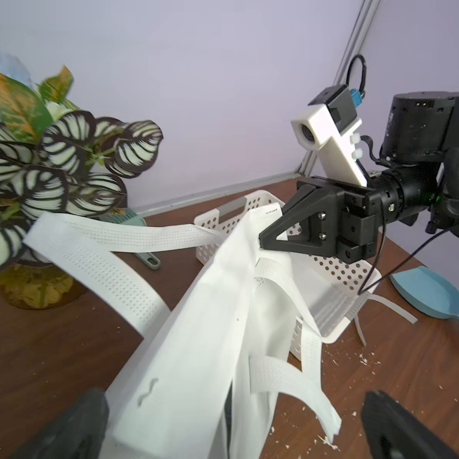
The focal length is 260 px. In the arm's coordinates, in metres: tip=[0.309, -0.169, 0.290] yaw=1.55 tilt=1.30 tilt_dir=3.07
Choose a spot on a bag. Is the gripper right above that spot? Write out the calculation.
Bag: at (214, 346)
Spot straight below the gripper: (221, 424)
Gap right in the picture ≈ -0.006 m
Gap up in the picture ≈ 0.033 m
Picture right, in the arm's axes = (cos(yaw), sin(yaw)) = (cos(1.55), sin(1.55)) = (0.021, 1.000)
Picture up, in the arm's axes = (-sin(yaw), cos(yaw)) = (-1.000, 0.021)
Move = gap right × picture right + gap up × picture up = -0.006 × (0.021, 1.000) + 0.033 × (-1.000, 0.021) = (-0.033, -0.005) m
New position = tip + move = (0.309, -0.169) + (-0.033, -0.005) = (0.276, -0.174) m
Length of the move = √((-0.033)² + (-0.005)²) = 0.033 m
Lined up (within 0.02 m)? 0.033 ≥ 0.02, so no
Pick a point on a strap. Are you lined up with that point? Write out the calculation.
Strap: at (273, 375)
Spot straight below the gripper: (221, 424)
Gap right in the picture ≈ 0.039 m
Gap up in the picture ≈ 0.038 m
Picture right, in the arm's axes = (cos(yaw), sin(yaw)) = (cos(1.55), sin(1.55)) = (0.021, 1.000)
Picture up, in the arm's axes = (-sin(yaw), cos(yaw)) = (-1.000, 0.021)
Move = gap right × picture right + gap up × picture up = 0.039 × (0.021, 1.000) + 0.038 × (-1.000, 0.021) = (-0.037, 0.040) m
New position = tip + move = (0.309, -0.169) + (-0.037, 0.040) = (0.272, -0.129) m
Length of the move = √((-0.037)² + 0.040²) = 0.054 m
Lined up (within 0.02 m)? 0.054 ≥ 0.02, so no
